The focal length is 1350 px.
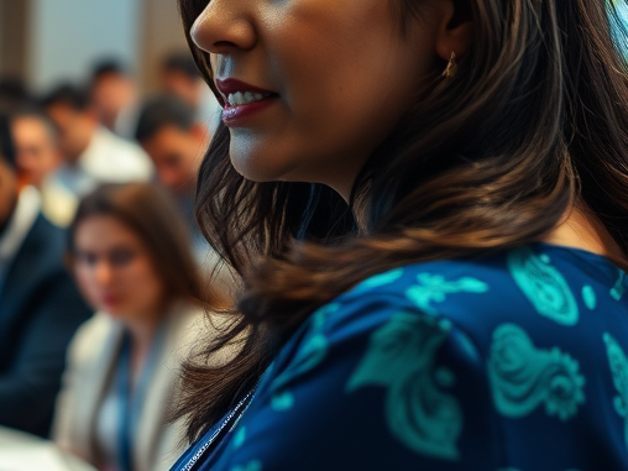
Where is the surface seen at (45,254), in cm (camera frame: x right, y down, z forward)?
(-76, 5, 378)

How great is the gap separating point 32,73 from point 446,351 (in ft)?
30.8

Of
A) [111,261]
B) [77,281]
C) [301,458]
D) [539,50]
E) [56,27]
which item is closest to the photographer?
[301,458]

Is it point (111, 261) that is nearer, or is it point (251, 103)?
point (251, 103)

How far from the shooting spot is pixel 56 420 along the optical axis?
3.59 m

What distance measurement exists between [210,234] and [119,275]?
6.05 ft

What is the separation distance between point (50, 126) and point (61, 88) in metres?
1.00

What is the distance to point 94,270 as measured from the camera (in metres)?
3.19

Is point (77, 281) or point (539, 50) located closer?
point (539, 50)

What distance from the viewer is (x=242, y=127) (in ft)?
3.28

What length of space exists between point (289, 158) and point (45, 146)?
5.05 metres

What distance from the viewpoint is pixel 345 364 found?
31.1 inches

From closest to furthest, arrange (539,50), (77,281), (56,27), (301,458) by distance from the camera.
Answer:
(301,458)
(539,50)
(77,281)
(56,27)

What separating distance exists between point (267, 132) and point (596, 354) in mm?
286

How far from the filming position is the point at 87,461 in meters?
3.26

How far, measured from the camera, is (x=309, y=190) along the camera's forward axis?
1284 millimetres

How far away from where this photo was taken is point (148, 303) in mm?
3186

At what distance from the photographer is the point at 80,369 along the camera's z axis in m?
3.30

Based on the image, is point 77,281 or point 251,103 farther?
point 77,281

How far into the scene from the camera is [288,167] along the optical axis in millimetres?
998

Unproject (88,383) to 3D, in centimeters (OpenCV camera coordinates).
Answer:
(-54, 36, 326)

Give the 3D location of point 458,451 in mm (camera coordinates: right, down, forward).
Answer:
(82, 123, 790)

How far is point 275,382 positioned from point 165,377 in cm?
229
